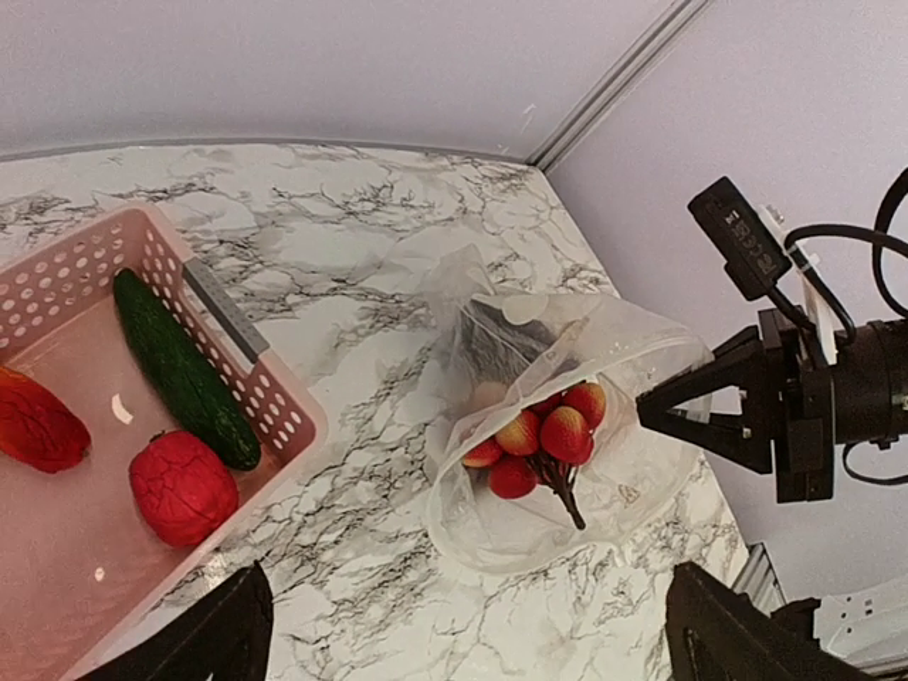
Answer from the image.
Question: As seen in the frame, should the green cucumber be carried up or down to reach the pink basket seen at <82, 566>?
Answer: down

Question: Would the gripper be moving away from the green cucumber if it shifted to the right? Reply YES or NO.
Answer: YES

Question: Which horizontal direction in the frame should the gripper slide to get away from the pink basket seen at <82, 566>?
Answer: right

Question: Picture the gripper moving 5 in forward the way it points: would its fingertips end up short of the pink basket seen at <82, 566>? Reply YES or NO.
Answer: NO

